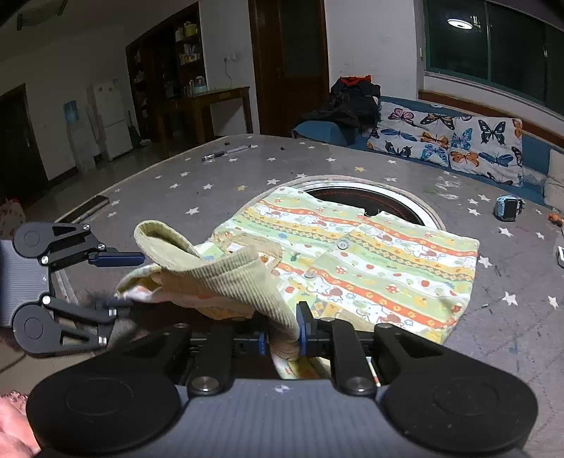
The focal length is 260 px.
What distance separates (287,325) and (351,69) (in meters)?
2.362

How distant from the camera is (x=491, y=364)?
0.535 ft

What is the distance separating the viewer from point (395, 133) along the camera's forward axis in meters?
1.627

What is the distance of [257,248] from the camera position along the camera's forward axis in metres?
0.321

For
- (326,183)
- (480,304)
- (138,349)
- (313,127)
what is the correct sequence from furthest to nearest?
(313,127) > (326,183) > (480,304) > (138,349)

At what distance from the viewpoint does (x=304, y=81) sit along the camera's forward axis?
2.202m

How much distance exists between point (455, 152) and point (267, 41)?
210.3 centimetres

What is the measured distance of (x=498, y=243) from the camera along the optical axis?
29.6cm

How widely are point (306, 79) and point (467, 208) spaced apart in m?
2.371

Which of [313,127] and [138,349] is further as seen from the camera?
[313,127]

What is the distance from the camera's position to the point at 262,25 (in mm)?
1995

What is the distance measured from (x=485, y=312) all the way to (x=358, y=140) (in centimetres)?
178.7

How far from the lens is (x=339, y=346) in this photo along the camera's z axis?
77 millimetres

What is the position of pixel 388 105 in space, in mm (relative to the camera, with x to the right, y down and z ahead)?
(810, -1055, 1675)

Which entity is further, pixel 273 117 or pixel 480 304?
pixel 273 117

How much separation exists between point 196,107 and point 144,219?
219.6 centimetres

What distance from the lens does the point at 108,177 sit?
9.437 ft

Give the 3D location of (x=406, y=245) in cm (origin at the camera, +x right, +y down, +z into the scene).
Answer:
(15.9, 0.1, 31.0)

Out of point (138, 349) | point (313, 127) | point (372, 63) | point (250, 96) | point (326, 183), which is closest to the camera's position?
point (138, 349)

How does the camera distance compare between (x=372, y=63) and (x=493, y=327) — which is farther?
(x=372, y=63)

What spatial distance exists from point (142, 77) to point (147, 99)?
0.438 metres

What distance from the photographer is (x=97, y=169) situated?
3314 millimetres

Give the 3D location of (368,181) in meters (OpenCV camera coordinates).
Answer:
(0.167, -0.120, 0.474)
